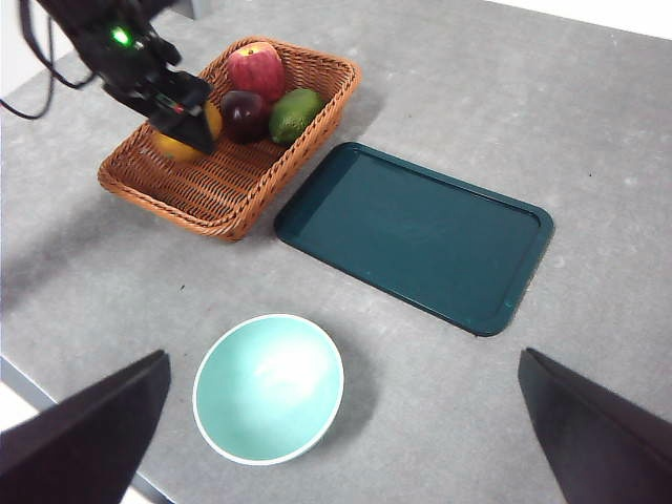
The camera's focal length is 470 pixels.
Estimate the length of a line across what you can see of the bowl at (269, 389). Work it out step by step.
Actual size ≈ 11.7 cm
Edges: (268, 315), (268, 464)
Size in the image = 464 - 315 = 149 px
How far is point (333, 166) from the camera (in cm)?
56.9
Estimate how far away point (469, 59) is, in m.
0.663
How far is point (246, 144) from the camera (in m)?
0.591
